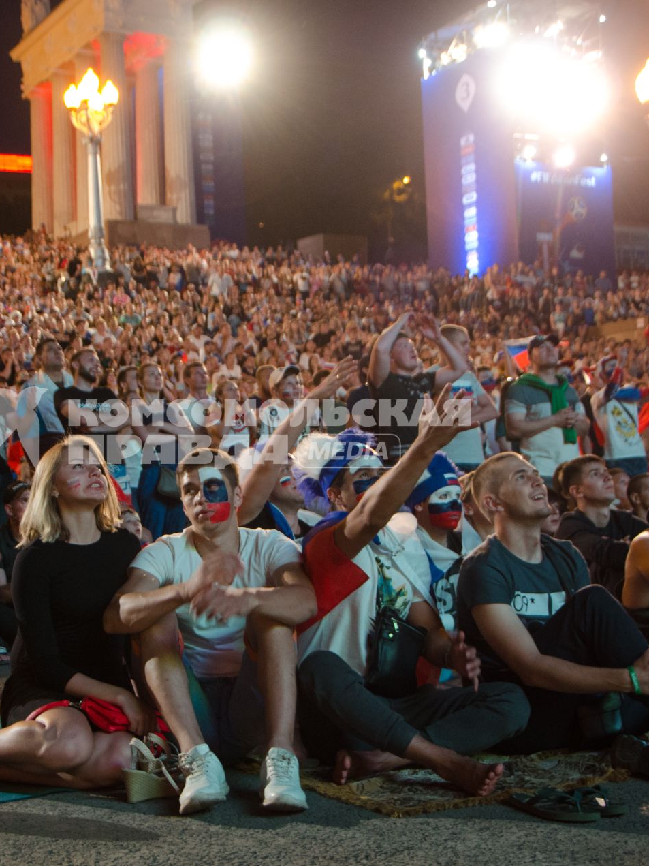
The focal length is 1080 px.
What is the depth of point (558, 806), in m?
3.322
